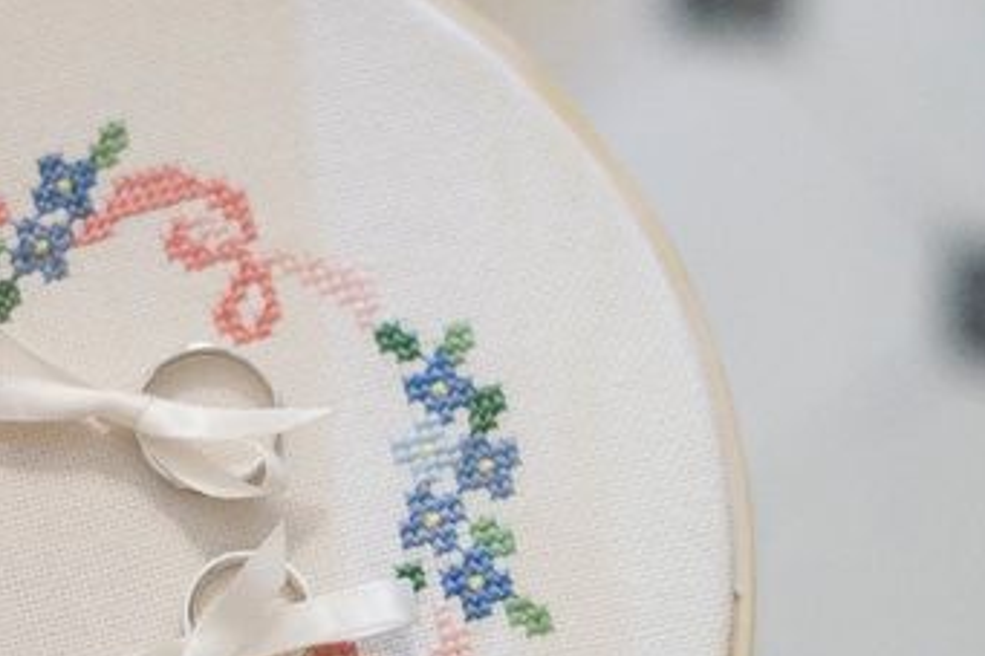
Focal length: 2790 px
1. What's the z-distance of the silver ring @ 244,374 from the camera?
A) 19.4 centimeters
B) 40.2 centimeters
B
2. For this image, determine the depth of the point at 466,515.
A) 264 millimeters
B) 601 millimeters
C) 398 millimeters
C
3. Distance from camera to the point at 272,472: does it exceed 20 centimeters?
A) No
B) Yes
B
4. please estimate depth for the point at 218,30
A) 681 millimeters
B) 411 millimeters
B
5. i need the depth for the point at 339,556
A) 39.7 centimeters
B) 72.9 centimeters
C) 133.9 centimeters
A
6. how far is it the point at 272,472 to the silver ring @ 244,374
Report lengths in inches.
0.7 inches.
